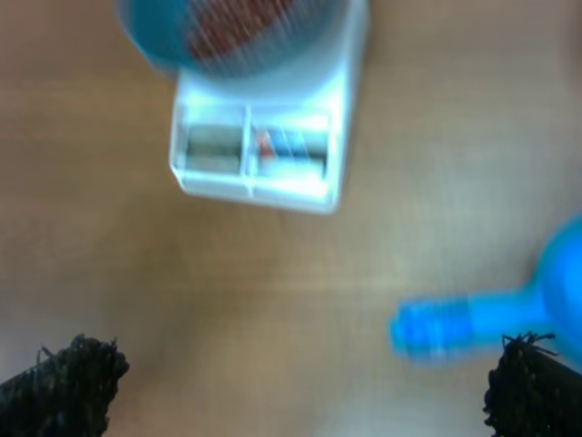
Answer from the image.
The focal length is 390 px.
Comparing the surface at column 428, row 191 with the surface at column 7, row 186, the nearer to the camera is the surface at column 428, row 191.
The surface at column 458, row 64 appears at a camera distance of 28.6cm.
Between the surface at column 250, row 338 and the surface at column 97, row 21, the one that comes first in depth is the surface at column 250, row 338.
Along the camera's viewing axis, the surface at column 184, row 129 is 34.9cm out.
The direct distance between the surface at column 428, row 191 and the surface at column 7, row 186 works out to 45.7cm.
The camera sees the surface at column 241, row 327 at a depth of 32.7cm.
